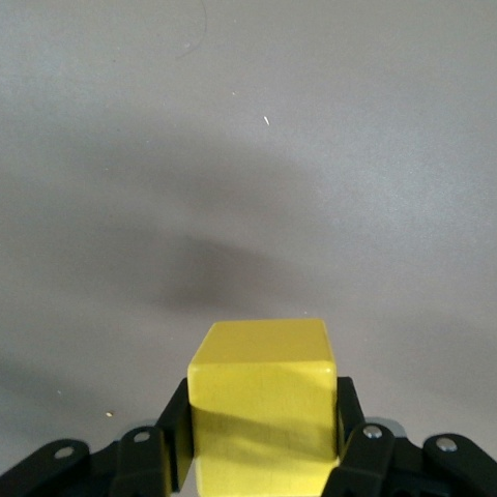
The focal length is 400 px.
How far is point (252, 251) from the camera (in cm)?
30.8
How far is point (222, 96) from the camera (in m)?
0.29
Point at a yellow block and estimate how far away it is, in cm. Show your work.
Location: (262, 377)
Edges: (192, 408), (335, 407)
Size in pixels = √((335 - 192)² + (408 - 407)²) = 143 px
Real size ≈ 4.8 cm
Depth = focal length · real size / size in pixels = 400 · 4.8 / 143 = 13.4 cm
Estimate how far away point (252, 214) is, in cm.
30.2
